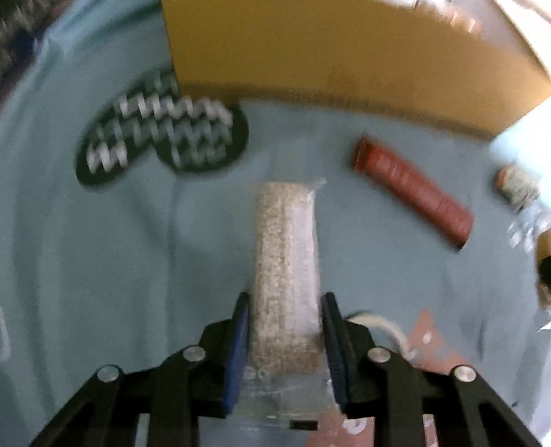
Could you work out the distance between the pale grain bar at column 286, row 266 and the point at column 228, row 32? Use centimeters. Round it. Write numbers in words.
Fifteen centimetres.

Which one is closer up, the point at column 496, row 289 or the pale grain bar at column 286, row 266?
The pale grain bar at column 286, row 266.

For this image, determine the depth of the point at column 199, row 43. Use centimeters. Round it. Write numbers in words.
Sixteen centimetres.

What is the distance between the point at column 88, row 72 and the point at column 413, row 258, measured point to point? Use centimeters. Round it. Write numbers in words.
Thirty-six centimetres.

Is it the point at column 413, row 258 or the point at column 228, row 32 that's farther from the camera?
The point at column 413, row 258.

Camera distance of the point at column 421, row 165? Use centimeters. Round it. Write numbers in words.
Twenty-four centimetres.

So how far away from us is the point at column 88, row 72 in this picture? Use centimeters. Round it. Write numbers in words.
Twenty-three centimetres.

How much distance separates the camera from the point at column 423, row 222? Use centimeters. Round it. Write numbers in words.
Twenty-two centimetres.

